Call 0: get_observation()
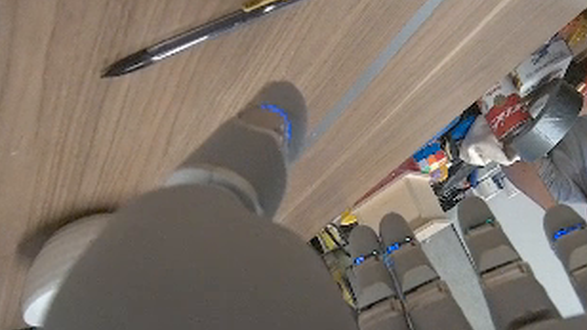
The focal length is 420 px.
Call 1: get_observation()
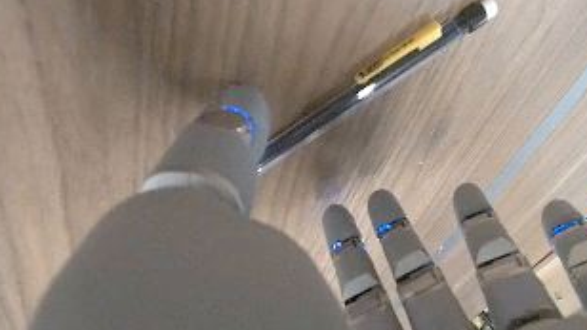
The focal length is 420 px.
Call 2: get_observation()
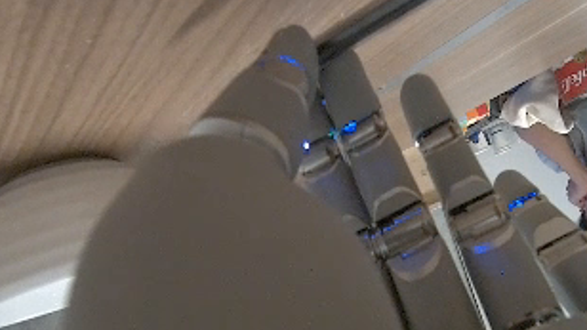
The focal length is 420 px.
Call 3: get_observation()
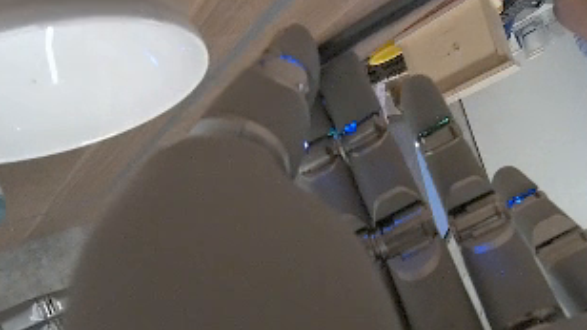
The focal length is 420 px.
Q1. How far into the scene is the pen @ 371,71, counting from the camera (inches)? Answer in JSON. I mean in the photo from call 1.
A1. {"result_in": 6.2}

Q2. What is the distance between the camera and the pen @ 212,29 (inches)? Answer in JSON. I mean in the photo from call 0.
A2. {"result_in": 11.0}

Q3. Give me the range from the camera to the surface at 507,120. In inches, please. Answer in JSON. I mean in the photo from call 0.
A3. {"result_in": 27.8}

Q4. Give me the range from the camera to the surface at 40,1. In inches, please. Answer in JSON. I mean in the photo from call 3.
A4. {"result_in": 6.4}

